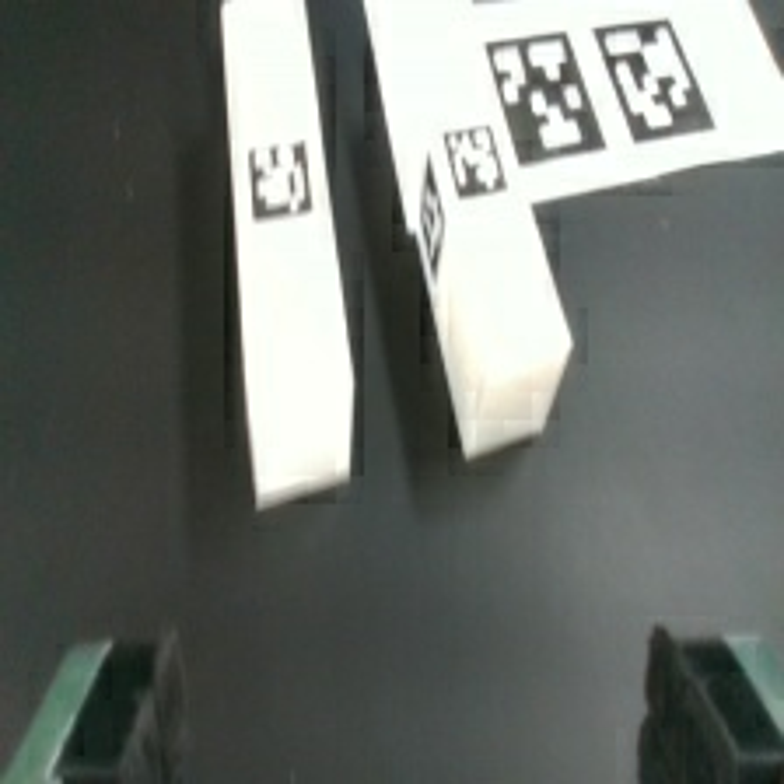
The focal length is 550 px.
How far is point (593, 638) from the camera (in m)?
0.18
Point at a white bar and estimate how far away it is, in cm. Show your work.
Pixel: (295, 341)
Edge pixels: (239, 254), (333, 247)
Span in pixels = sqrt((333 - 239)^2 + (254 - 247)^2) = 94 px
Actual span ≈ 2.9 cm
Distance from the camera = focal length * actual span / span in pixels = 550 * 2.9 / 94 = 17.0 cm
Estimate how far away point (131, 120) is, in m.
0.23
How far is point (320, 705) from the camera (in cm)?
16.2
